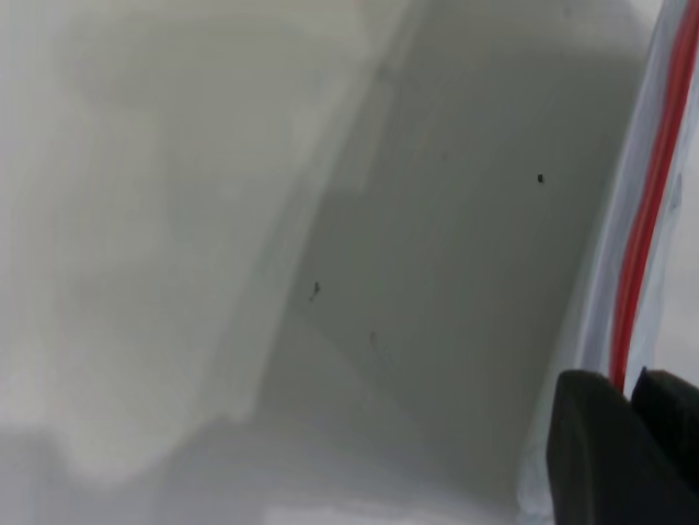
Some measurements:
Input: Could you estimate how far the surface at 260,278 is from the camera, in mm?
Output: About 238 mm from the camera.
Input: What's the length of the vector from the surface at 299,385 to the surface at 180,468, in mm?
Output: Around 47 mm, point to point.
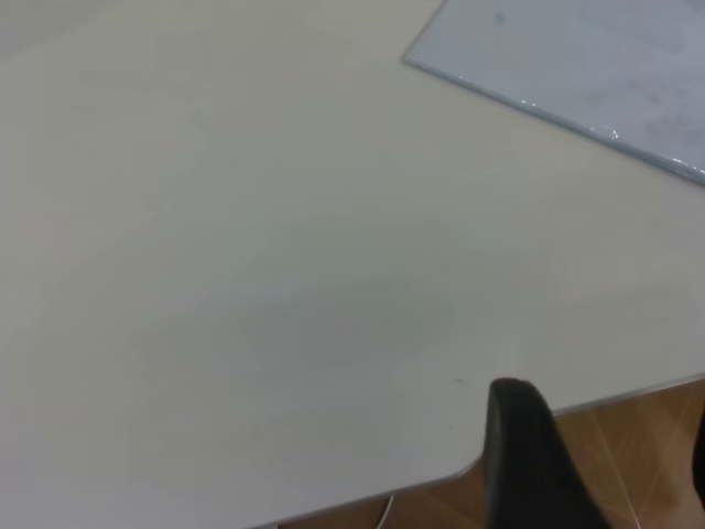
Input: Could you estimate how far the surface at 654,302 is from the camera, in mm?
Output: About 489 mm from the camera.
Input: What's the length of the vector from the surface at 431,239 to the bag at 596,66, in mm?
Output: Around 220 mm, point to point.
